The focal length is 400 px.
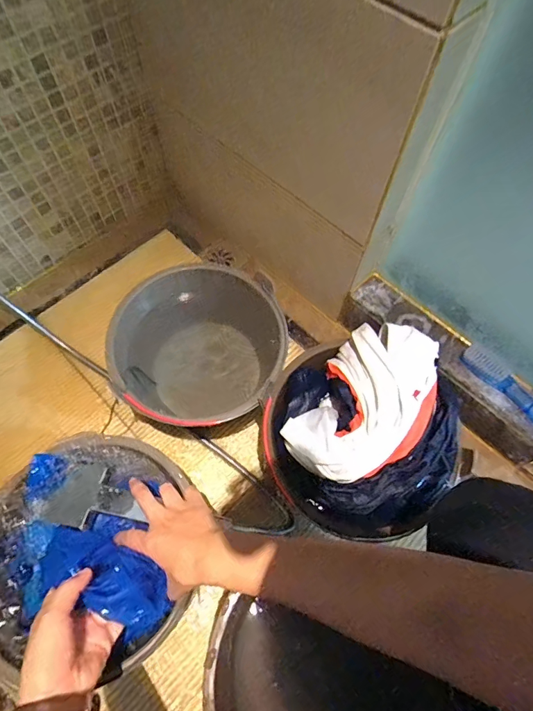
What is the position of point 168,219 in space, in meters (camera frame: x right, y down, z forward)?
(-0.240, -0.335, 0.993)

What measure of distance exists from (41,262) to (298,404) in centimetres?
67.5

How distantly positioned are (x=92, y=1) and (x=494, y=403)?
91.0 cm

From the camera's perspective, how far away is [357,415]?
20.25 inches

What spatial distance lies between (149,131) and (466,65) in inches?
25.11

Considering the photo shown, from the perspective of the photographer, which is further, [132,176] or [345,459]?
[132,176]

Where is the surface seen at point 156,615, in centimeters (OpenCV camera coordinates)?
(-12.6, 29.8, 46.2)

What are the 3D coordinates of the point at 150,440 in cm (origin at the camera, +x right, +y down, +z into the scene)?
(-21.1, 15.5, 73.6)

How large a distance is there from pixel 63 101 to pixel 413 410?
760mm

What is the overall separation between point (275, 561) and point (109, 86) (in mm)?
822

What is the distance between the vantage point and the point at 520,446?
69.7cm

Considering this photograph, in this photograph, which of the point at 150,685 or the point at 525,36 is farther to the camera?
the point at 150,685

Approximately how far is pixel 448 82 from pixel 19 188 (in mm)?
715

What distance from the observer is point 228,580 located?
387 millimetres

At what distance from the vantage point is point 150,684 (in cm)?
58.0

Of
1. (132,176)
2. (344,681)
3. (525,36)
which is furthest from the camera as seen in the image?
(132,176)

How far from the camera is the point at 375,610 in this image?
1.094ft

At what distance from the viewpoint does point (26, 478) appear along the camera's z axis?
527mm

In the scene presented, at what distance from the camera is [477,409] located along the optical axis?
2.338 ft

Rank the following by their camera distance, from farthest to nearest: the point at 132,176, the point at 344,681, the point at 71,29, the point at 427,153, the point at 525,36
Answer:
the point at 132,176, the point at 71,29, the point at 427,153, the point at 344,681, the point at 525,36

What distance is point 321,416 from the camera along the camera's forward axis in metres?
0.530

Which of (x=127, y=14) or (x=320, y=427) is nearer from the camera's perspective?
(x=320, y=427)

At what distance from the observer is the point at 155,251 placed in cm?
92.4
